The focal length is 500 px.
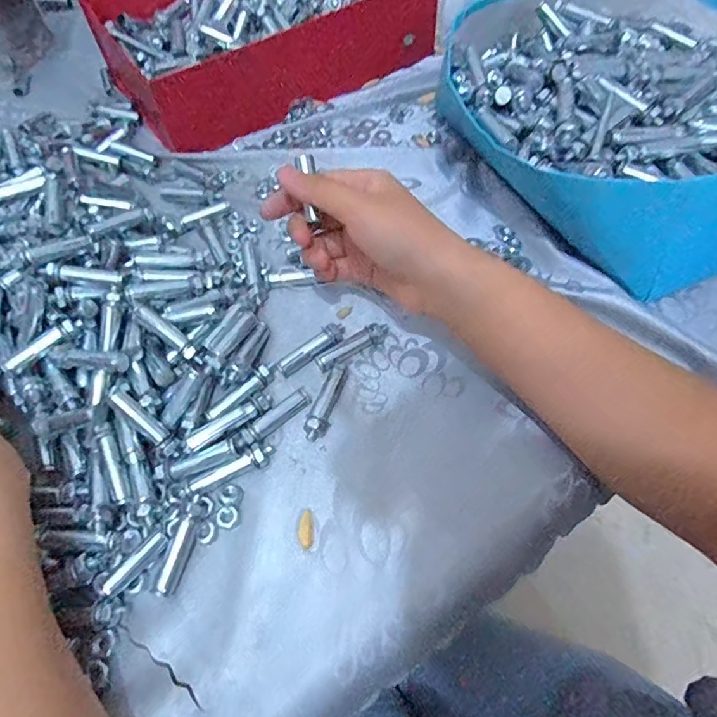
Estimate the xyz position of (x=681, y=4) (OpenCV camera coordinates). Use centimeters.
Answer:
(28.1, -30.8, 43.9)

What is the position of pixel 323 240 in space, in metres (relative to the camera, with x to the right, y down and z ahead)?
(-0.023, -0.077, 0.325)

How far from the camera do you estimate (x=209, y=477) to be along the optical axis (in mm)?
298

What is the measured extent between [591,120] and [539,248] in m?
0.092

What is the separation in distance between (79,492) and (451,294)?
0.248 m

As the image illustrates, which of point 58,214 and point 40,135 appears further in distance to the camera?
point 40,135

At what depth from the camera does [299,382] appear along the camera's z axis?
33.8cm

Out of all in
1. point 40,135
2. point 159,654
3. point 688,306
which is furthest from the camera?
point 40,135

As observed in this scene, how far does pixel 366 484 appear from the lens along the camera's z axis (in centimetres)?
30.6

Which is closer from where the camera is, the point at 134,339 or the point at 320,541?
the point at 320,541

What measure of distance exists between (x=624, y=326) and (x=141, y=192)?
40.2 cm

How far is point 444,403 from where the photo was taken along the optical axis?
0.331 metres

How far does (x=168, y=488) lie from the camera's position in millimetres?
297

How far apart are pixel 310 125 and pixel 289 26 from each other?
0.088 meters

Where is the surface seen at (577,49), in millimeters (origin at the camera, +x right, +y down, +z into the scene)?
(173, -244, 397)

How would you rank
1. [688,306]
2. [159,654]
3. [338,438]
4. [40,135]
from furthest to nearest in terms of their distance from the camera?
[40,135] > [688,306] > [338,438] > [159,654]

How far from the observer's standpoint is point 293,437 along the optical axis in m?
0.319

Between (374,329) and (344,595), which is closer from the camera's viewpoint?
(344,595)

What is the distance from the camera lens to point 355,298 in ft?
1.228

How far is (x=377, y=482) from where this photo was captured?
0.308 meters

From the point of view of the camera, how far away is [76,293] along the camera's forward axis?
334mm

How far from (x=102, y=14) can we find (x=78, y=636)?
0.543m

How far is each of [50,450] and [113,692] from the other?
144mm
